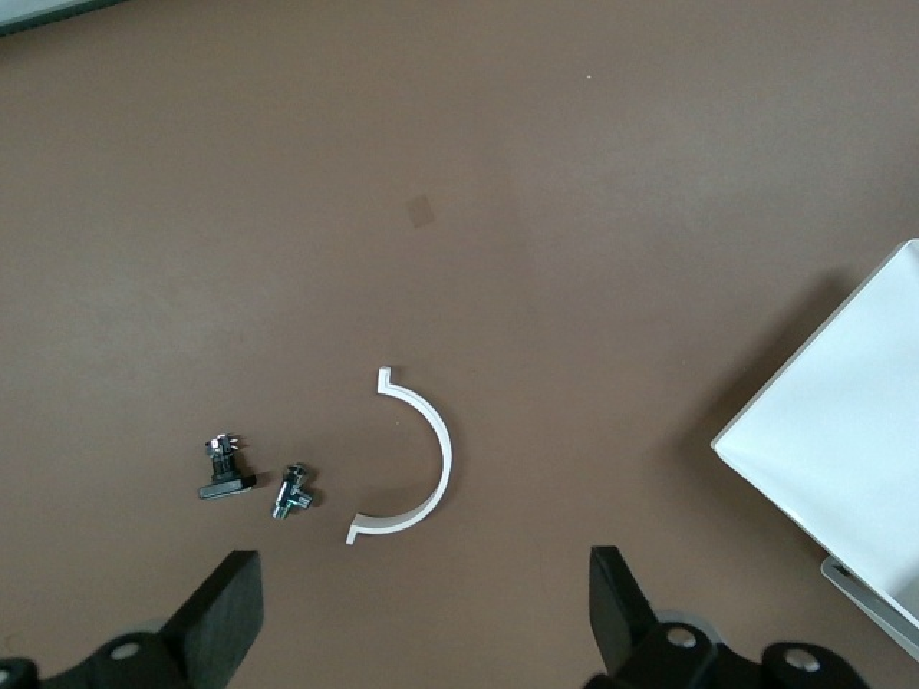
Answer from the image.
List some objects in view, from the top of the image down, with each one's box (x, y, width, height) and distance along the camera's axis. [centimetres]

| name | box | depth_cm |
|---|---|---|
| white box | [712, 240, 207, 420] | 50.2 |
| white curved plastic part | [346, 366, 106, 178] | 60.1 |
| small black metal connector | [198, 433, 59, 67] | 59.9 |
| small black metal connector | [273, 464, 40, 56] | 60.0 |

